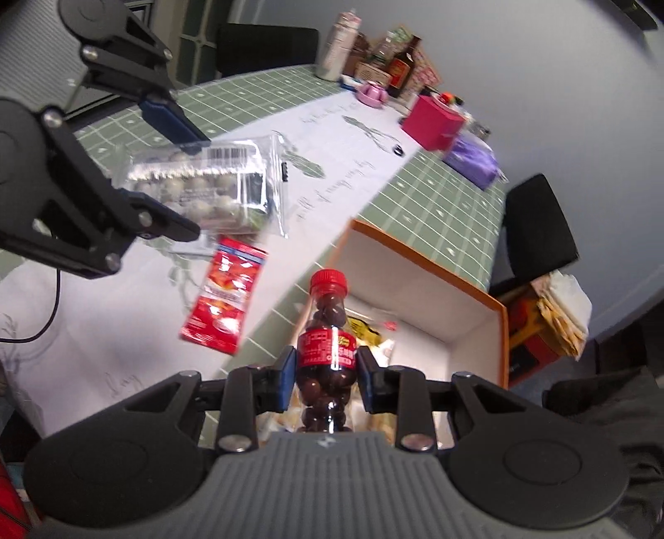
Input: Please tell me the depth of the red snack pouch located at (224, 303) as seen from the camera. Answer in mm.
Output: 329 millimetres
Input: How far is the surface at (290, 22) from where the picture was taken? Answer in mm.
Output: 958 millimetres
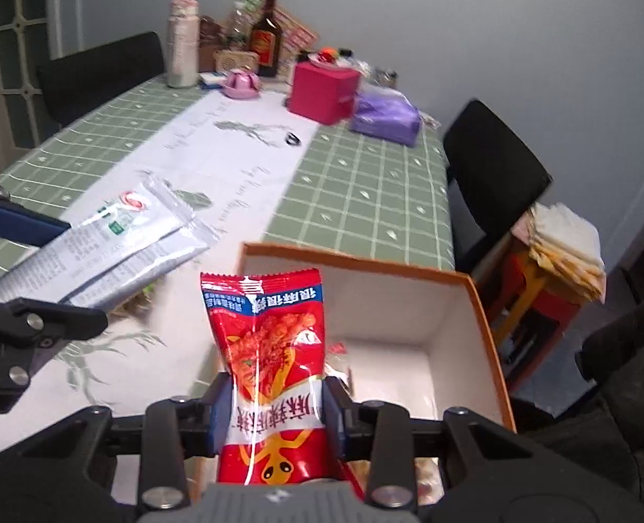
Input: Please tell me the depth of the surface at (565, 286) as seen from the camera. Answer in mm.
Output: 901 millimetres
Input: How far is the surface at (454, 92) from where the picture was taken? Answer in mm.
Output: 1003 millimetres
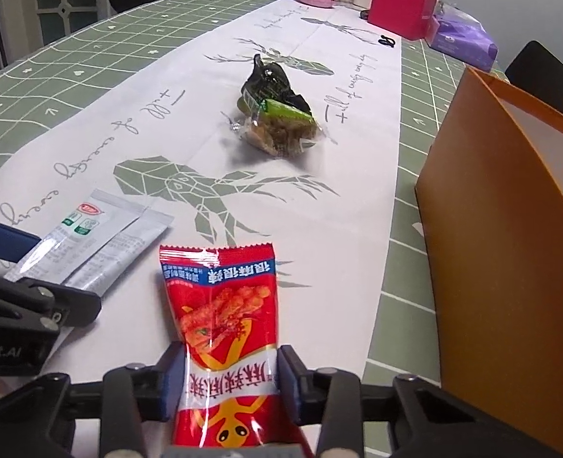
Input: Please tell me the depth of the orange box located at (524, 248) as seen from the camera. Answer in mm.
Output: 139 millimetres
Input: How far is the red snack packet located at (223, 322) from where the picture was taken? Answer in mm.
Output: 149 millimetres
